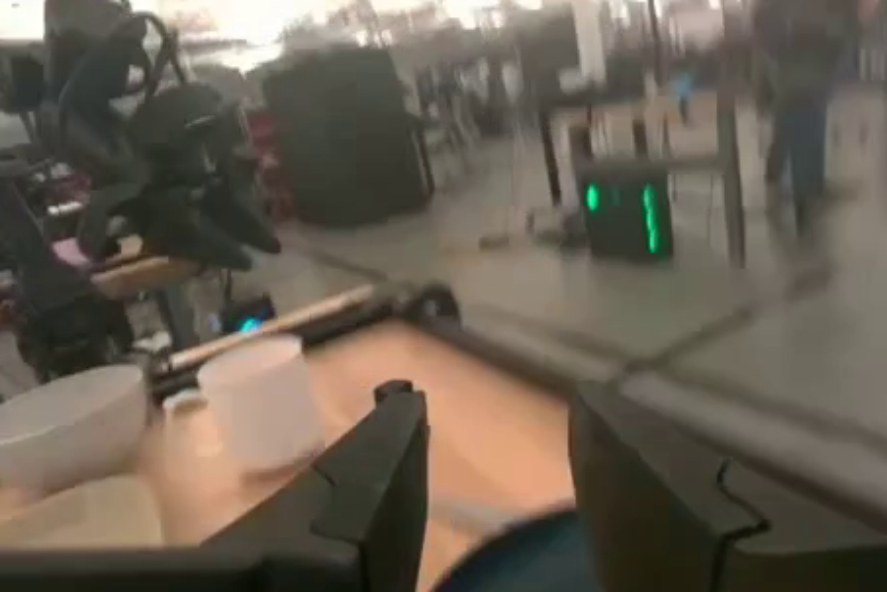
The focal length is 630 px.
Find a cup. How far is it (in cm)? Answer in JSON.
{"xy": [257, 393], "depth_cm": 50.5}
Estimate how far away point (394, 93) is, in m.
4.893
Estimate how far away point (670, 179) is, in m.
3.435
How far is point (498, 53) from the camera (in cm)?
425.6
